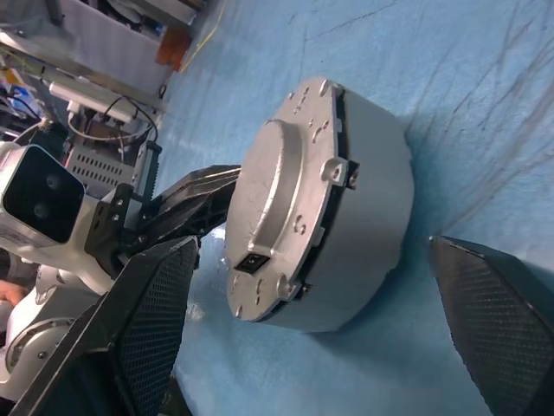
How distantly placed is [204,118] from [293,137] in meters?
0.39

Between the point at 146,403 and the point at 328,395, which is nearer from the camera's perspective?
the point at 146,403

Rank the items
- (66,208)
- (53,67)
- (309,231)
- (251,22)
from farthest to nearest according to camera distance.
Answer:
(53,67), (251,22), (66,208), (309,231)

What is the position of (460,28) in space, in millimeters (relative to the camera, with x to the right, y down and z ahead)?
(71, -70, 128)

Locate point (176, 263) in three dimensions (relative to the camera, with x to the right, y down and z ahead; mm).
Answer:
(-25, 14, 86)

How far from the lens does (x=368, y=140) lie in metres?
0.11

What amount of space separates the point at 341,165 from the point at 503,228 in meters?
0.05

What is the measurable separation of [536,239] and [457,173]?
0.105ft

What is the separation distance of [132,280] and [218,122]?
0.35m

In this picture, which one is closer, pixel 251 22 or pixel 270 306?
pixel 270 306

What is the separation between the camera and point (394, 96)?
0.15 metres

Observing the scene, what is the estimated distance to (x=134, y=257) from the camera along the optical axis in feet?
0.26

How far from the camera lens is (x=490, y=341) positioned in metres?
0.07

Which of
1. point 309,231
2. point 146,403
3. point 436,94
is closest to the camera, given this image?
point 146,403

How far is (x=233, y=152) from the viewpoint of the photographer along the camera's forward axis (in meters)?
0.32

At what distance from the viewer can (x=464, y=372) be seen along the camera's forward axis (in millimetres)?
92

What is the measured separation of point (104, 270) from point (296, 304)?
14.1 centimetres

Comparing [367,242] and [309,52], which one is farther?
[309,52]

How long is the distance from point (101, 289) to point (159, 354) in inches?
6.01

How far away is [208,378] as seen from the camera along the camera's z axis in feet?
0.71

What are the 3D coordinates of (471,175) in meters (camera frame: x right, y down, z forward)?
(0.063, -0.011, 0.107)

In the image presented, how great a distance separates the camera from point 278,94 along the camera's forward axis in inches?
10.52

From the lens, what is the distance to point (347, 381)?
0.406ft
